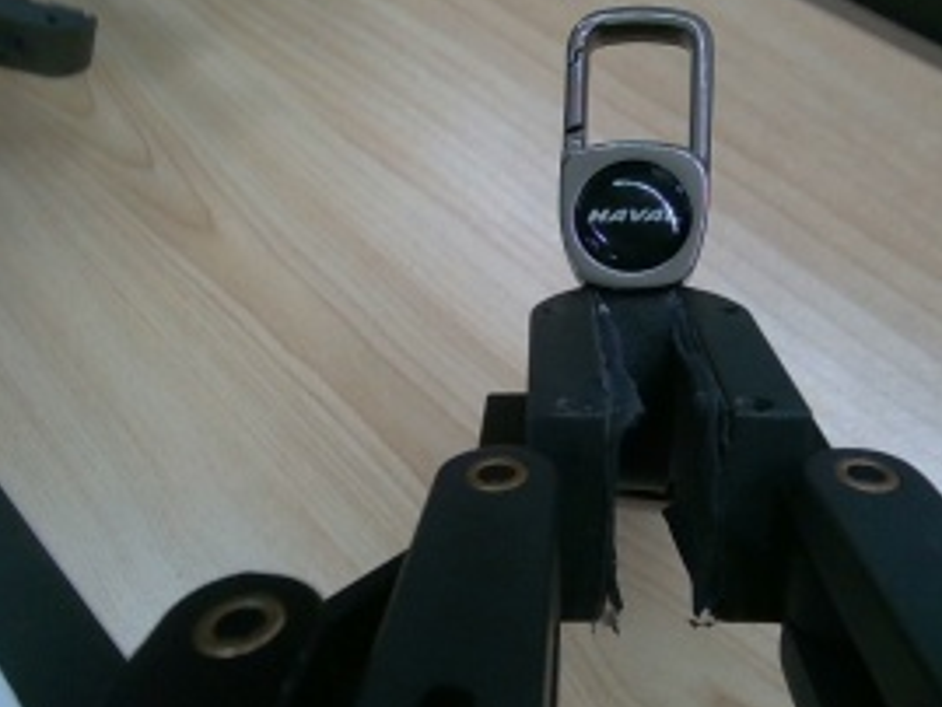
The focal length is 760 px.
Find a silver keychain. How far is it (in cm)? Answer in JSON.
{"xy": [635, 183], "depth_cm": 11.1}
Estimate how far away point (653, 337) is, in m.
0.109
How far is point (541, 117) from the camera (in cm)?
26.1
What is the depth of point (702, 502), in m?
0.084
